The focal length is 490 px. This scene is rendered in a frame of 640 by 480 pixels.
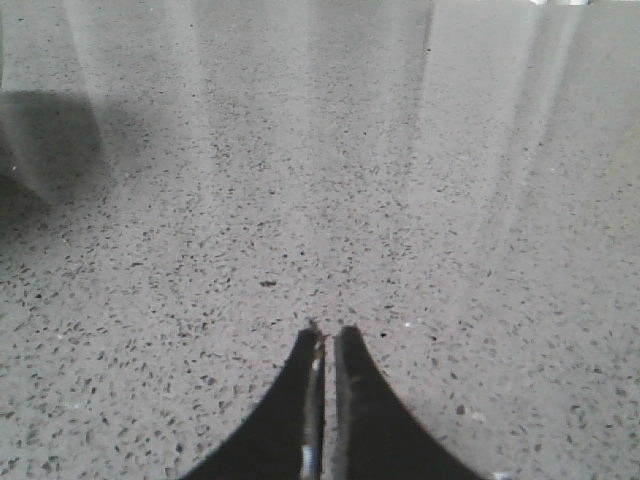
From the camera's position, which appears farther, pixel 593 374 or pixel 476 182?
pixel 476 182

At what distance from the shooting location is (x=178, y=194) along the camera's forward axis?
0.797 ft

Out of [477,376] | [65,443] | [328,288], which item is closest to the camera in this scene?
[65,443]

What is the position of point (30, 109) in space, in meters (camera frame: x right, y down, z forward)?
(-0.189, -0.077, 0.318)

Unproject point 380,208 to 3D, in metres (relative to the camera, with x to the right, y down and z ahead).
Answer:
(0.027, -0.010, 0.237)

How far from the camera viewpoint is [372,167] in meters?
0.269

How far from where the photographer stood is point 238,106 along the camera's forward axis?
33.1cm

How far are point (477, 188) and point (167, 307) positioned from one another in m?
0.163

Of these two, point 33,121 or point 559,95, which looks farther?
point 559,95

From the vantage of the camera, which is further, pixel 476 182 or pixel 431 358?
pixel 476 182

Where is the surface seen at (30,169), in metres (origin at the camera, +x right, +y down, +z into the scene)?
(-0.154, -0.032, 0.259)

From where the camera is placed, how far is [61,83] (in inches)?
13.98

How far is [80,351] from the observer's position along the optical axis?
0.165m

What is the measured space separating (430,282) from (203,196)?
0.118m

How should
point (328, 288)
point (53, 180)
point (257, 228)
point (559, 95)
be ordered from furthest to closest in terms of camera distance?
point (559, 95)
point (53, 180)
point (257, 228)
point (328, 288)

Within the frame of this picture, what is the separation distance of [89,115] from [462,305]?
0.848 feet

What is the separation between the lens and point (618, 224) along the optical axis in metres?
0.231

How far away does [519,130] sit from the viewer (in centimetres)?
31.1

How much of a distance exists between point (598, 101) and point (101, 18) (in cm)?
45.8

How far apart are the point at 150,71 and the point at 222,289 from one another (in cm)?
25.7

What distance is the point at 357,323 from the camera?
0.582 ft

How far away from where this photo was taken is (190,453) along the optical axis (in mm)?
138

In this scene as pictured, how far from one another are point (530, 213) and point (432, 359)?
10.8 cm
